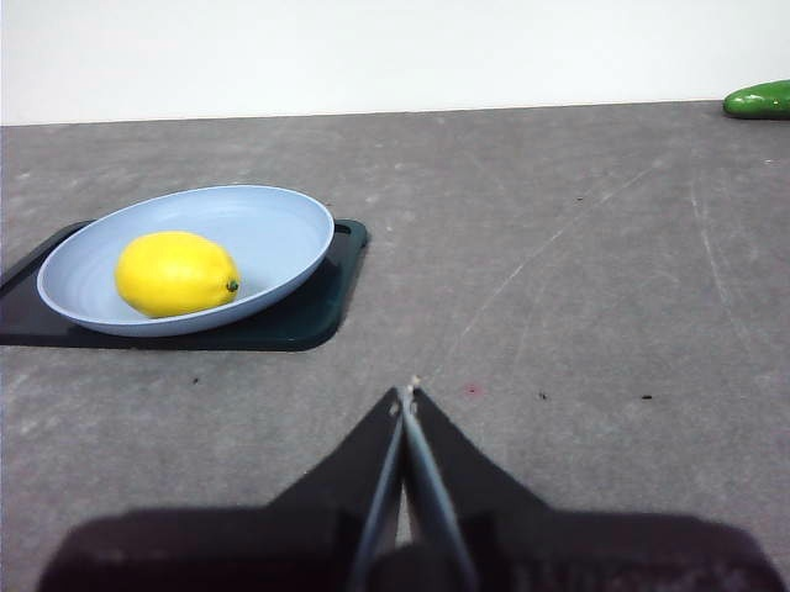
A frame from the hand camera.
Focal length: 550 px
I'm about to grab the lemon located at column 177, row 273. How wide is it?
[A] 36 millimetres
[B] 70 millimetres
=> B
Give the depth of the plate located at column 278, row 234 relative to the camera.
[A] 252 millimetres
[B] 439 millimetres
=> B
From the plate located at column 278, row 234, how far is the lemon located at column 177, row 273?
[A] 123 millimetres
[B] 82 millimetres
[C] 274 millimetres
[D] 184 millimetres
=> A
